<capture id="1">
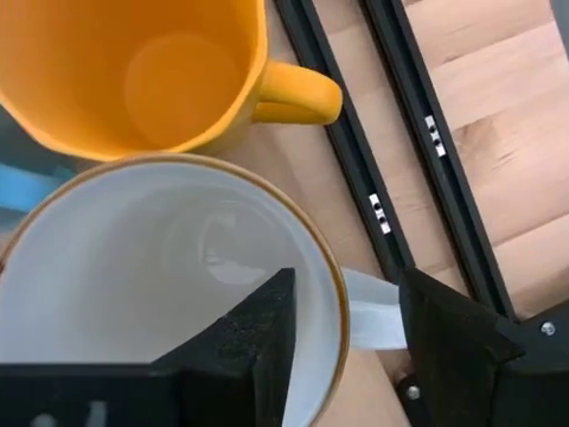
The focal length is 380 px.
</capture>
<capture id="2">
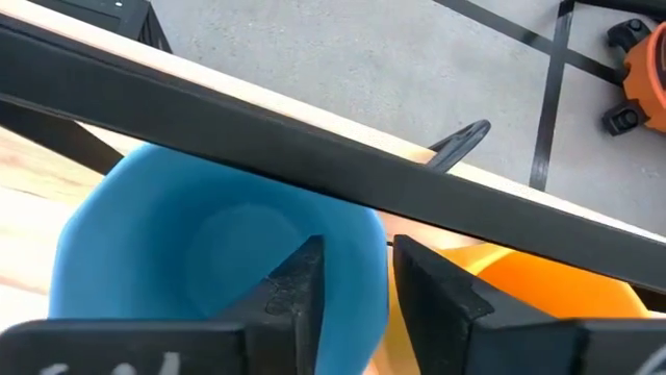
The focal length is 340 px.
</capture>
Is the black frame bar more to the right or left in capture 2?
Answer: left
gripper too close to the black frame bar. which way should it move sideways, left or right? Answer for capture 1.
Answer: left
